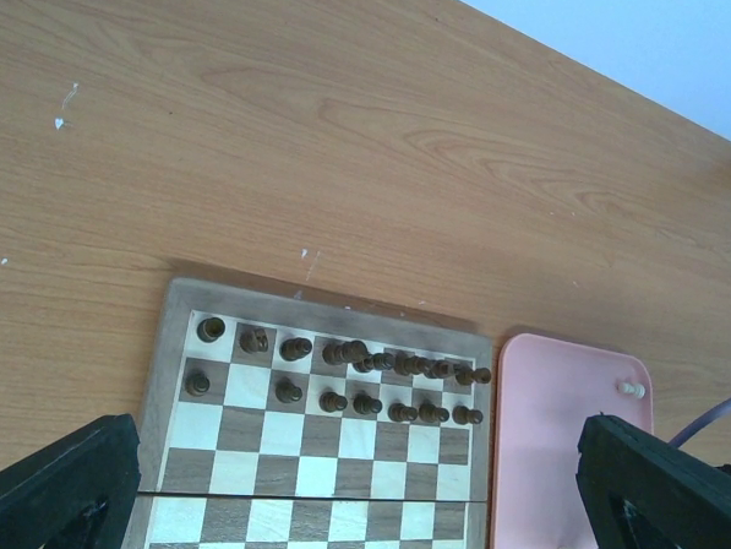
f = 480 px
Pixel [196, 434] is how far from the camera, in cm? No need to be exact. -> Pixel [196, 434] sits about 32 centimeters away.
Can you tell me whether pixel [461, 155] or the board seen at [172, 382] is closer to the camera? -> Looks like the board seen at [172, 382].
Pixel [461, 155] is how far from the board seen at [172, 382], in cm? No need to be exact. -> My estimate is 36 centimeters.
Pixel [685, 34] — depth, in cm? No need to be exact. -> Maybe 57 centimeters.
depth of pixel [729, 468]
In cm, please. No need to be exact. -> I'd estimate 33 centimeters.
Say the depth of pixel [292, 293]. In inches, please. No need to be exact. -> It's roughly 16 inches from the lens.
